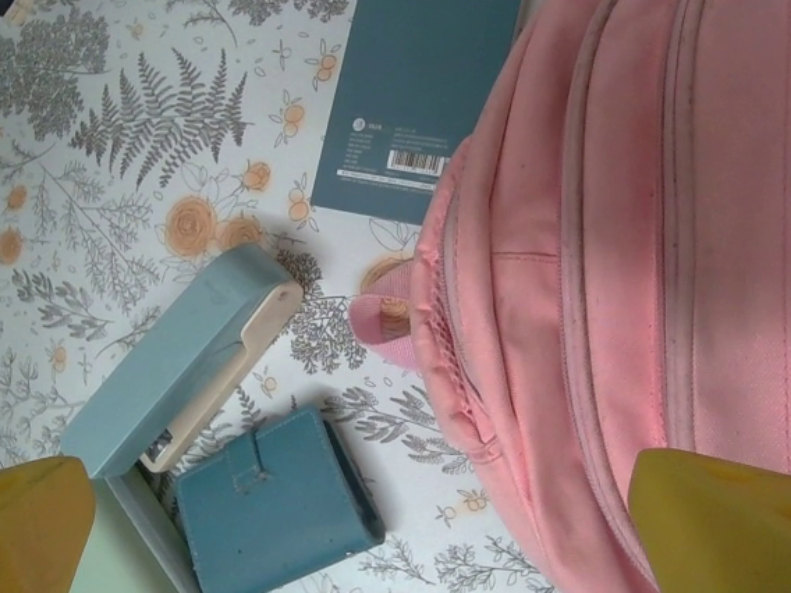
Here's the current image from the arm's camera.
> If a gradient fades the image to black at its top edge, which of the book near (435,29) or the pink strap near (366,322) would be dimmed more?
the book
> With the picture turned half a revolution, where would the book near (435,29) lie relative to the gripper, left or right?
left
